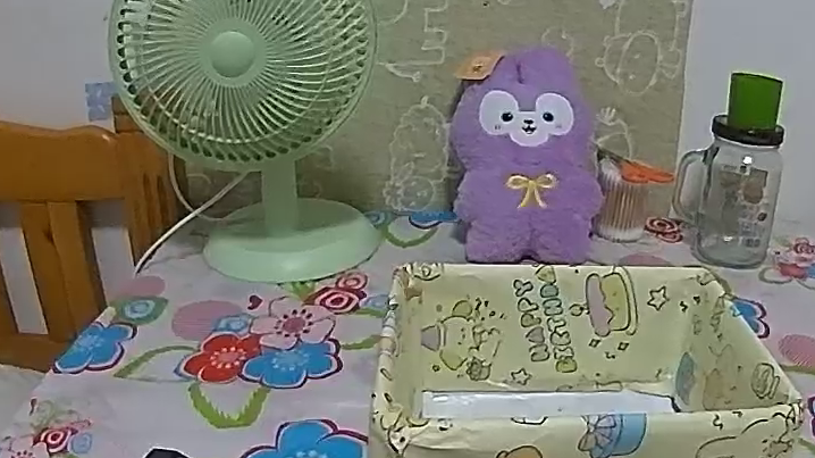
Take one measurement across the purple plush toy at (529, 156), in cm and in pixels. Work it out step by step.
Actual size ≈ 12.8 cm
Endpoints: (460, 160), (593, 153)
Size in pixels = √((593 − 460)² + (160 − 153)²) = 133 px
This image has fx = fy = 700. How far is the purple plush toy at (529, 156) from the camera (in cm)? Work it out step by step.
Depth = focal length × actual size / size in pixels = 700 × 12.8 / 133 = 67.4 cm
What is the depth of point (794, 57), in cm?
72.8
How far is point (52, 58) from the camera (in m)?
0.68
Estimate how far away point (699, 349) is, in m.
0.41
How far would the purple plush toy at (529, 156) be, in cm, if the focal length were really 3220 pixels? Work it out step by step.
Depth = focal length × actual size / size in pixels = 3220 × 12.8 / 133 = 309.9 cm
